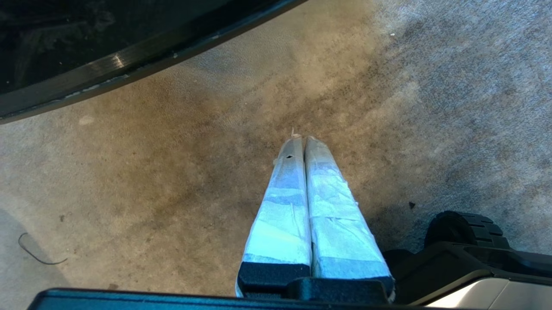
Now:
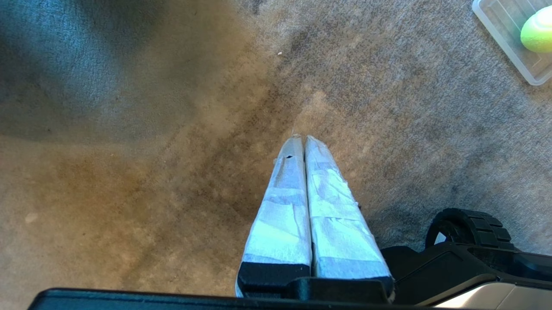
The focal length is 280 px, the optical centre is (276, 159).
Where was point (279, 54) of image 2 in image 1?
[391, 35]
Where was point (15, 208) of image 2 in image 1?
[74, 105]
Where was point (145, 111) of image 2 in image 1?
[245, 48]
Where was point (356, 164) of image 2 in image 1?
[424, 162]
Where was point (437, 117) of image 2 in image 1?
[511, 139]
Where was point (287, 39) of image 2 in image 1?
[404, 24]
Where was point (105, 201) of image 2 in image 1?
[169, 126]
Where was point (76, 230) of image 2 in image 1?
[127, 147]
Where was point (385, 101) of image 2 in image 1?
[470, 110]
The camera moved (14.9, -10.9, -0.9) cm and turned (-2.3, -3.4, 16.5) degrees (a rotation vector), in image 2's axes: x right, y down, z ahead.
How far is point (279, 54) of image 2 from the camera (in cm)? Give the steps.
Match in image 1: (391, 35)
Lens distortion: small
Corrected for the turn = (391, 35) rotated by (2.3, 3.4, -16.5) degrees = (369, -13)
Parallax in x = 369 − 279 = 90 px
Pixels from centre = 369 − 276 = 93 px
Depth = (focal length × move right − pixels from centre × move ahead) ÷ parallax = (280 × 14.9 − 93 × (-0.9)) ÷ 90 = (4172 − (-83.7)) ÷ 90 = 4255.7 ÷ 90 = 47.3 cm
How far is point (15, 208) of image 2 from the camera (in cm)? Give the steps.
Match in image 1: (74, 105)
Lens distortion: small
Corrected for the turn = (74, 105) rotated by (2.3, 3.4, -16.5) degrees = (89, 151)
Parallax in x = 89 − 15 = 74 px
Pixels from centre = 89 − 276 = -187 px
Depth = (focal length × move right − pixels from centre × move ahead) ÷ parallax = (280 × 14.9 − (-187) × (-0.9)) ÷ 74 = (4172 − 168.3) ÷ 74 = 4003.7 ÷ 74 = 54.1 cm
